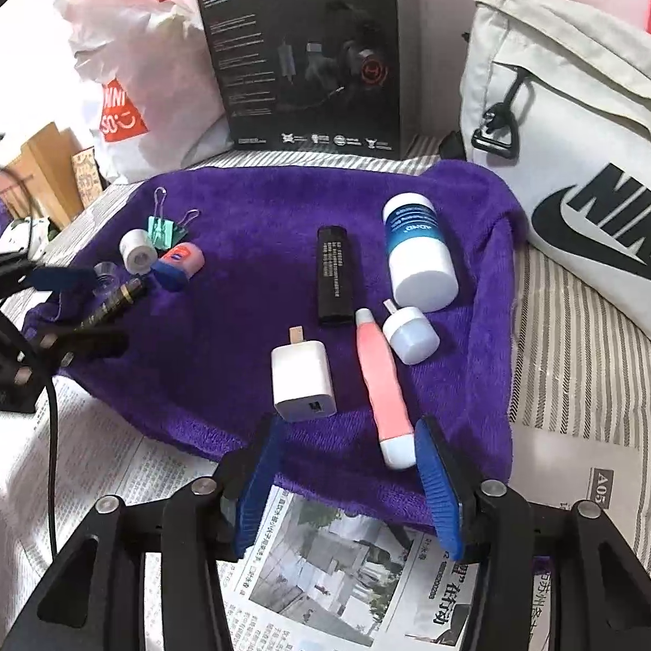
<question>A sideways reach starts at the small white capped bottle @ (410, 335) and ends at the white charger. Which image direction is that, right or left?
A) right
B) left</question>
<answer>B</answer>
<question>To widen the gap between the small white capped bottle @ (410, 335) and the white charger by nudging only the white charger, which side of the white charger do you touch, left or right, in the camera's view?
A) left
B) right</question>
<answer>B</answer>
